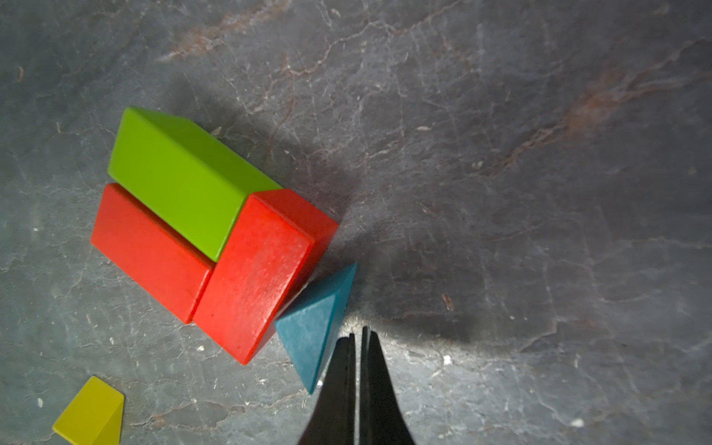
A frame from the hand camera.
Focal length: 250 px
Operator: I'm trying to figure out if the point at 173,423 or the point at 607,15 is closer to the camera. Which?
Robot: The point at 607,15
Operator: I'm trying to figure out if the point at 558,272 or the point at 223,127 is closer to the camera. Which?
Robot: The point at 558,272
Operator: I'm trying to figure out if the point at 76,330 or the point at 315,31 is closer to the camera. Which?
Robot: The point at 315,31
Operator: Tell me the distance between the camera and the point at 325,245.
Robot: 10.8 cm
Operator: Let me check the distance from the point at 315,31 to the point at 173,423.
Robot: 22.6 cm
